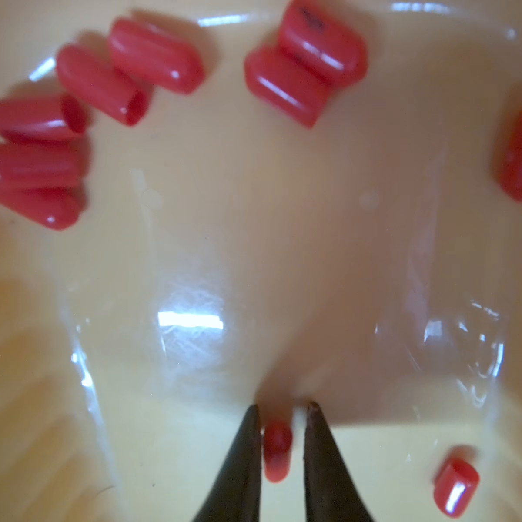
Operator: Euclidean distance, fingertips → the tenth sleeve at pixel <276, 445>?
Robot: 0.8 cm
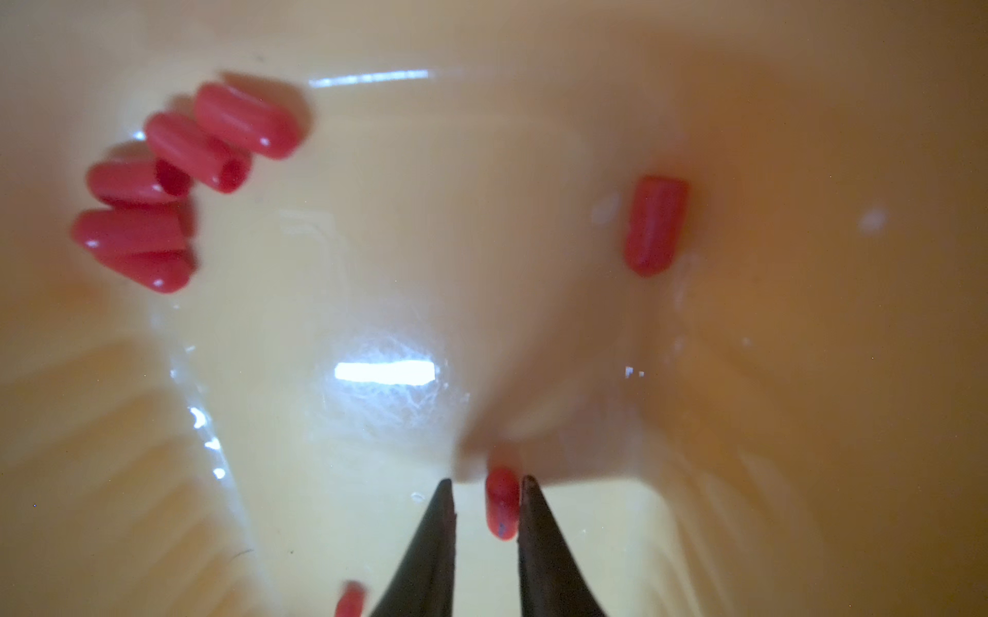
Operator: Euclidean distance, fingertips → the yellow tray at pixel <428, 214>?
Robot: 7.2 cm
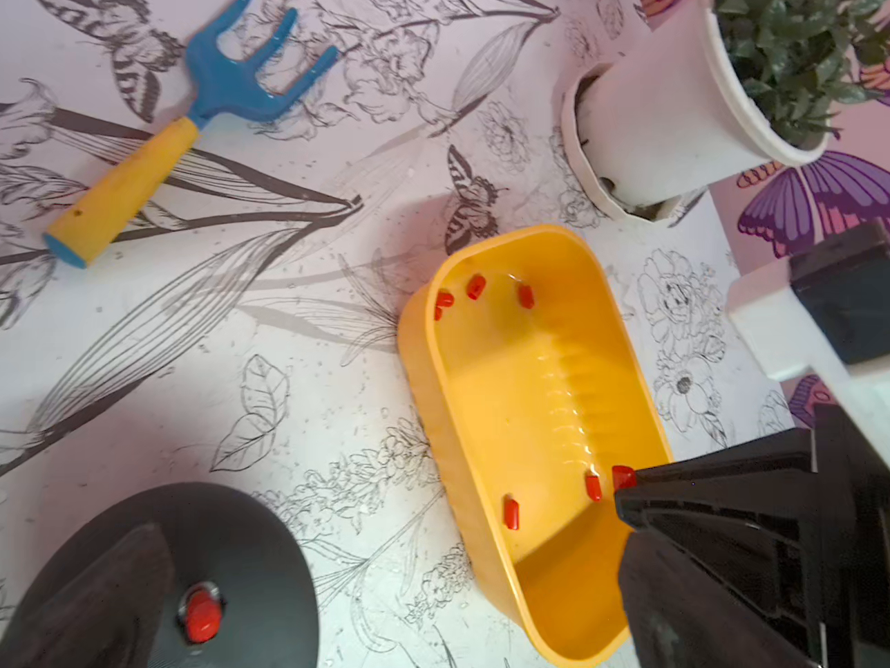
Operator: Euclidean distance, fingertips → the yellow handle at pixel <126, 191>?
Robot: 24.2 cm
